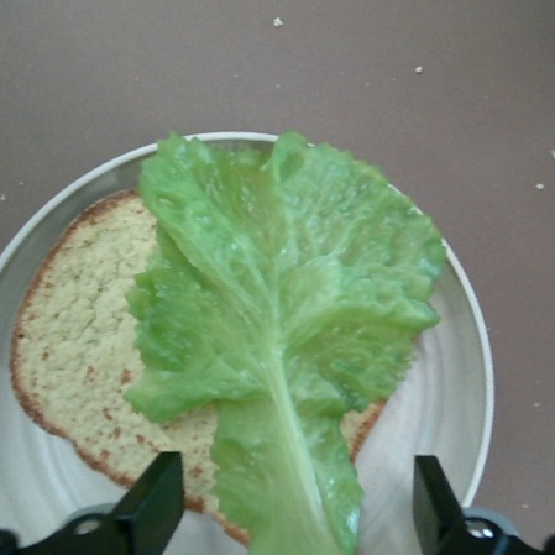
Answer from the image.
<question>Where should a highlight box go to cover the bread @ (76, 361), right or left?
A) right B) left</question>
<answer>B) left</answer>
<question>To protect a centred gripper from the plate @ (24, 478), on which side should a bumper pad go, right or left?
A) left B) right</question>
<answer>A) left</answer>
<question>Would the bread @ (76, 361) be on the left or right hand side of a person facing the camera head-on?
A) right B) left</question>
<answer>A) right</answer>
